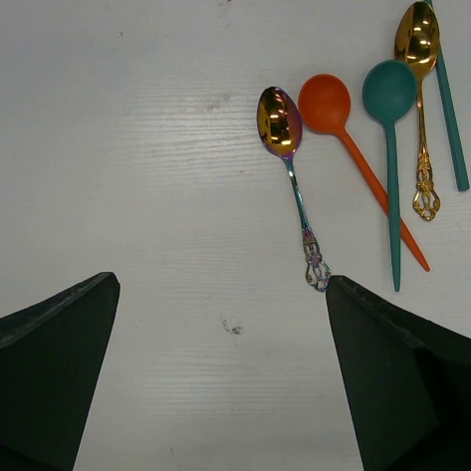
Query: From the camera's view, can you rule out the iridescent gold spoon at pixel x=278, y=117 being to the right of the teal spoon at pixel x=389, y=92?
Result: yes
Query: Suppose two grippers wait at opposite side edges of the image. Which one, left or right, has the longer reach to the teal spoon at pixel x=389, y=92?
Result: left
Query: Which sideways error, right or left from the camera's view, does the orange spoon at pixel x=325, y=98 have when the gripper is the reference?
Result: right
